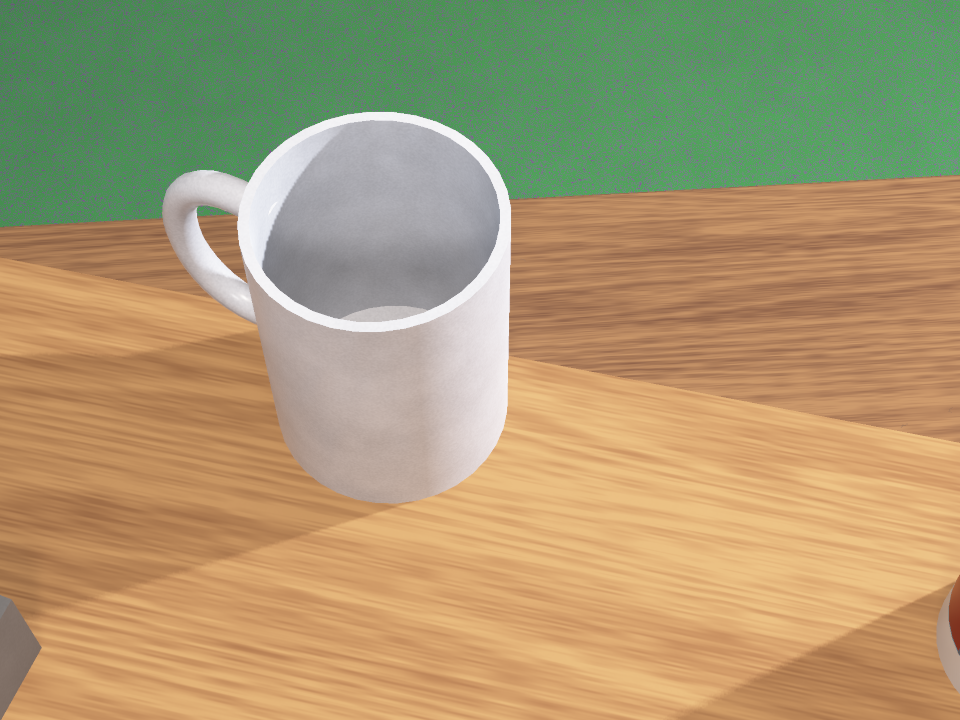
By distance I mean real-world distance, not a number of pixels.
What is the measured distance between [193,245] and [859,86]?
48.17 inches

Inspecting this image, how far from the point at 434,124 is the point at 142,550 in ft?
0.509

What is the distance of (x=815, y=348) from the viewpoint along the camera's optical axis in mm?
520

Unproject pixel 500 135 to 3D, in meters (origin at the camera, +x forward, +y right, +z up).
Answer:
(1.561, 0.020, 0.217)

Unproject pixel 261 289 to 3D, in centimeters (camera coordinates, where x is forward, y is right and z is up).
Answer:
(41.8, -5.6, 1.8)

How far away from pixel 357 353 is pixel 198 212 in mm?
1128

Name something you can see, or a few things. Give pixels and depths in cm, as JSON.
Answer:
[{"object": "mug", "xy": [369, 258], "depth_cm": 50.0}]

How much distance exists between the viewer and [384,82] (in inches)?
62.89

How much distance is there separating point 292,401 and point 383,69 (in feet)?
3.891

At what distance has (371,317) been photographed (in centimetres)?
52.2

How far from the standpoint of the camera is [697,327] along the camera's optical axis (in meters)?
0.524

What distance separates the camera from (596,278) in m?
0.535

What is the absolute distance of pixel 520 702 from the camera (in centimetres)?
45.8

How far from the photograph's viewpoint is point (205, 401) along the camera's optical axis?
510 mm

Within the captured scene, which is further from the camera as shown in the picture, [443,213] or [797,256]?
[797,256]

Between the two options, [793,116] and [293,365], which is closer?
[293,365]

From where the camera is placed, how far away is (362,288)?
513mm

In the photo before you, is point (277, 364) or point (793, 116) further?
point (793, 116)
